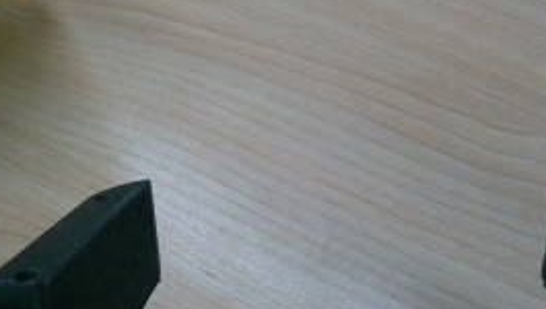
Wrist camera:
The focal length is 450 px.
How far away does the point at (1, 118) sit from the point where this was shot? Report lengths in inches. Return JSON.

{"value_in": 7.2}

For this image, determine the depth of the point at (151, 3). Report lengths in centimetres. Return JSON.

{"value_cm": 21.2}

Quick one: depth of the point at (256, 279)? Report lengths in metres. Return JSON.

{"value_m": 0.137}

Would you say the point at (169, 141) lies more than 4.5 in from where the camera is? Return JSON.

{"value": true}

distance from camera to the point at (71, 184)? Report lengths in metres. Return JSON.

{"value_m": 0.164}

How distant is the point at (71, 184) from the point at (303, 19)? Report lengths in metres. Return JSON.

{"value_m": 0.113}

